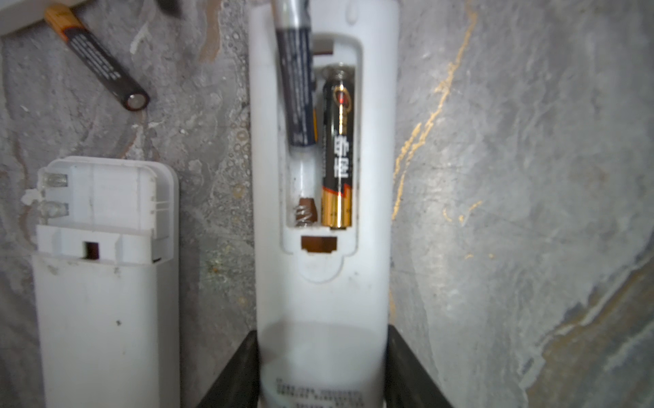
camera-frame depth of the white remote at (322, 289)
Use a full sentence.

The z-distance from the camera to the white remote at (322, 289) is 7.6 centimeters.

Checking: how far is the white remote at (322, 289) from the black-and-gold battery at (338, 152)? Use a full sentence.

The estimated distance from the black-and-gold battery at (338, 152) to the white remote at (322, 289) is 4.2 centimeters.

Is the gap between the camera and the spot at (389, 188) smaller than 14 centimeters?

yes

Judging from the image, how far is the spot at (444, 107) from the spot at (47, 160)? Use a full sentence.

Going straight from the spot at (444, 107) to the spot at (47, 160) covers 17.0 centimeters.

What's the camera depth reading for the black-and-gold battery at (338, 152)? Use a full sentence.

From where the picture was taken, the black-and-gold battery at (338, 152) is about 7.2 centimeters away.

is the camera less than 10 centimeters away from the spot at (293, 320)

yes

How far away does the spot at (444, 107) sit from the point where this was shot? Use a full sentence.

From the viewpoint of this photo, the spot at (444, 107) is 8.6 centimeters away.

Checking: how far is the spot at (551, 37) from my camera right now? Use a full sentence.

In this image, the depth of the spot at (551, 37) is roughly 8.0 centimeters.

